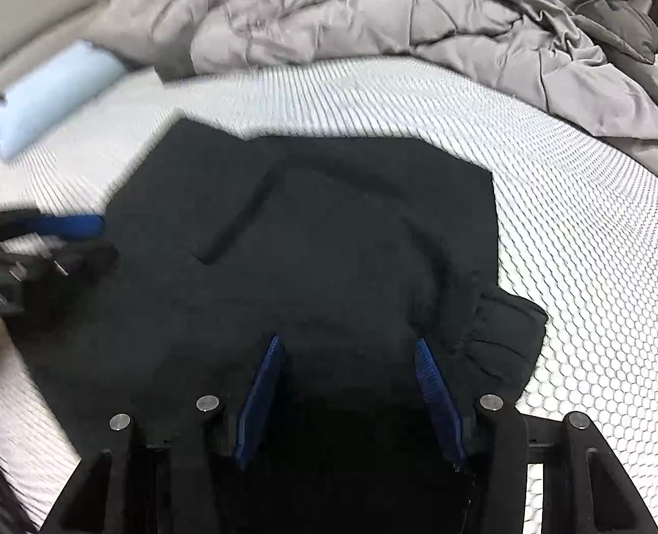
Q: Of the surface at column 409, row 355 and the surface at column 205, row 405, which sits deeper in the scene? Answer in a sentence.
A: Of the surface at column 409, row 355 and the surface at column 205, row 405, the camera is farther from the surface at column 409, row 355.
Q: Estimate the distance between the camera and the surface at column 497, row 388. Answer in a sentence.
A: From the lens, the surface at column 497, row 388 is about 123 mm away.
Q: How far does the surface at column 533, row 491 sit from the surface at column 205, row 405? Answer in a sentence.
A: As the crow flies, the surface at column 205, row 405 to the surface at column 533, row 491 is 143 mm.
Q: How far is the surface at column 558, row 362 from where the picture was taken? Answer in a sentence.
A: The depth of the surface at column 558, row 362 is 129 mm.
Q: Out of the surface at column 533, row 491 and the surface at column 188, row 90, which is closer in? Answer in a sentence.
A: Measured from the camera, the closer of the surface at column 533, row 491 and the surface at column 188, row 90 is the surface at column 533, row 491.
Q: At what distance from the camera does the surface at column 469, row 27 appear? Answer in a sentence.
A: Seen from the camera, the surface at column 469, row 27 lies at a depth of 358 mm.
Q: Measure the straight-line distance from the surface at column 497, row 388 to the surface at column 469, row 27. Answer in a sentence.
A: The surface at column 497, row 388 and the surface at column 469, row 27 are 522 mm apart.
